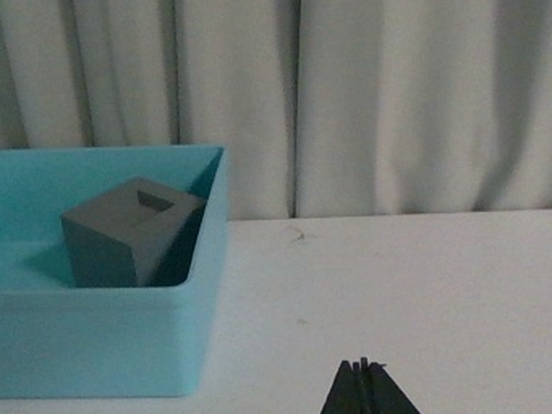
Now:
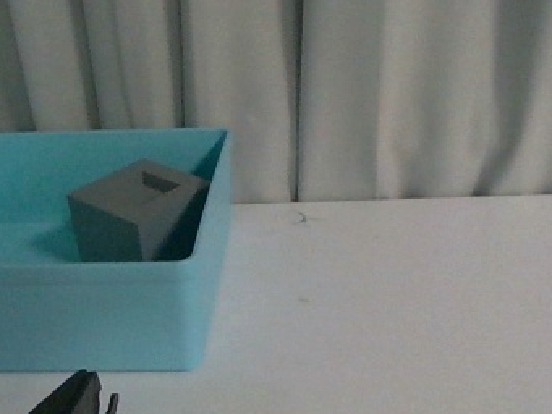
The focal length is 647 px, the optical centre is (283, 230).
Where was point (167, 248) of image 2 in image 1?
[162, 269]
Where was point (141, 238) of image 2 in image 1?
[135, 260]
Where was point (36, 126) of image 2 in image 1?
[29, 142]
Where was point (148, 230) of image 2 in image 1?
[142, 251]
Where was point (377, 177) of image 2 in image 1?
[376, 192]
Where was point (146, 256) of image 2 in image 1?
[141, 279]
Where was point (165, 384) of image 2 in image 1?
[161, 410]
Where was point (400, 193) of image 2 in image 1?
[400, 209]
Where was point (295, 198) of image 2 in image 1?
[292, 214]
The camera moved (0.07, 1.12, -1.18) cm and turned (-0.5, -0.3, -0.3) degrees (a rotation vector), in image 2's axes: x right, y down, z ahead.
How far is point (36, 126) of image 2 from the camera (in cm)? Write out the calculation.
In image 1: (29, 142)
Lens distortion: small
Without the rotation = (29, 142) rotated by (0.5, 0.3, 0.3) degrees = (33, 135)
Disparity in y = 135 − 126 = 9 px, too small to triangulate
Depth by eye ≈ 64.4 cm
